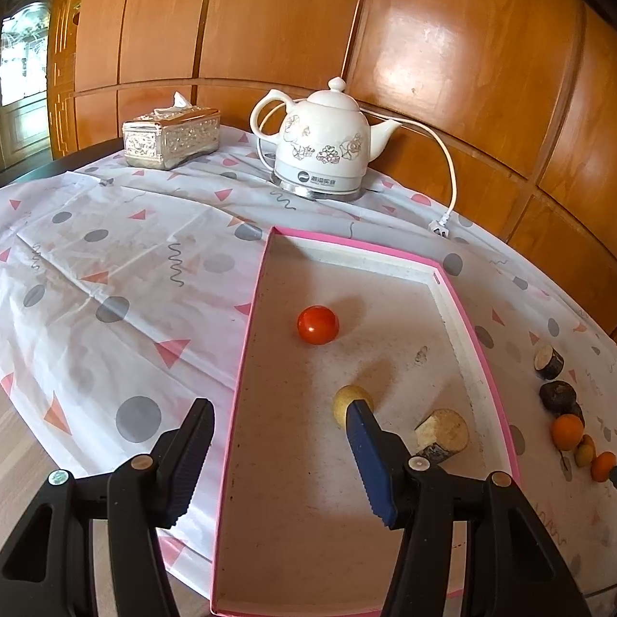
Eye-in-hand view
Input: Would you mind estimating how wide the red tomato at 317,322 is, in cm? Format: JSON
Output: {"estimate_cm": 3.0}
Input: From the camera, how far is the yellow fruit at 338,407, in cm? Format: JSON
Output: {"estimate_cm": 16.8}
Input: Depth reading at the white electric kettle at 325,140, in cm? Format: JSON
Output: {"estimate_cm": 35.0}
